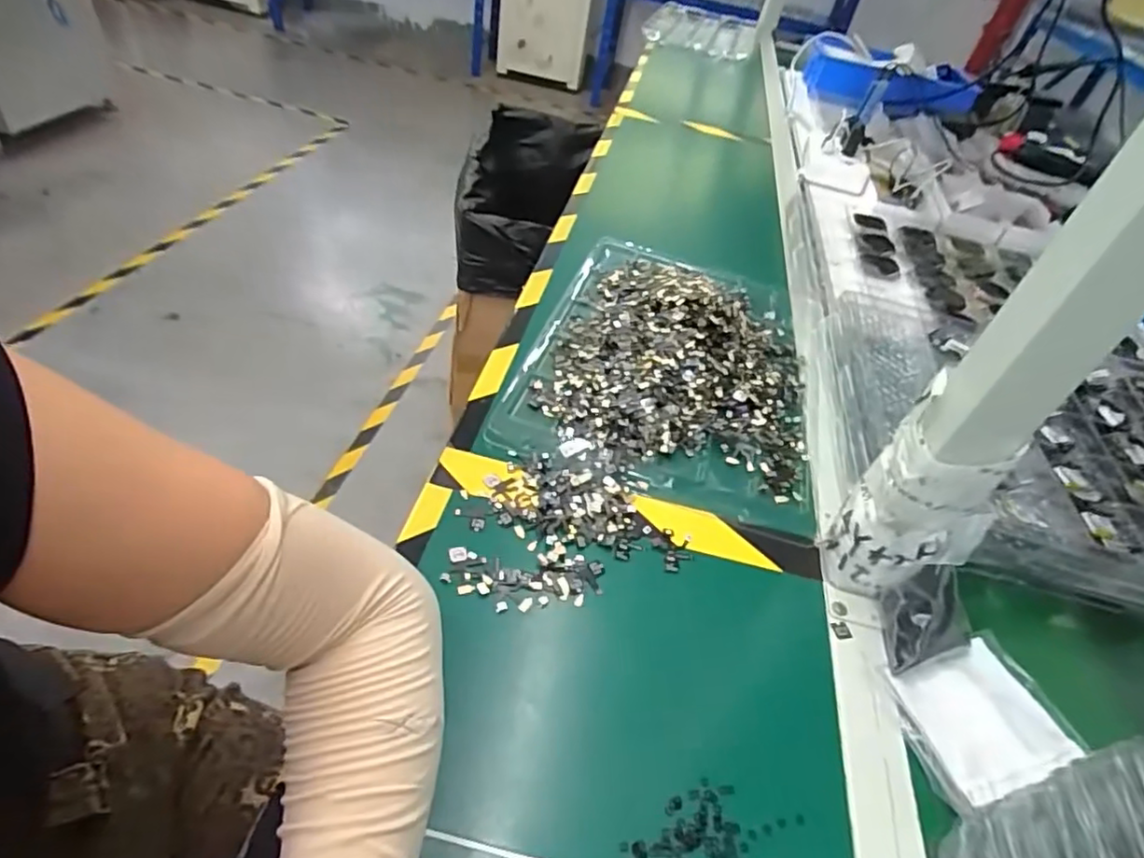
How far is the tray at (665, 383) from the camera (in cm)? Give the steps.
Edges: (485, 422), (811, 507)
Real size ~ 33.0 cm
Apparent size = sqrt((811 - 485)**2 + (507 - 422)**2) = 337 px
Focal length ~ 620 px
Distance = focal length * real size / apparent size = 620 * 33.0 / 337 = 60.7 cm
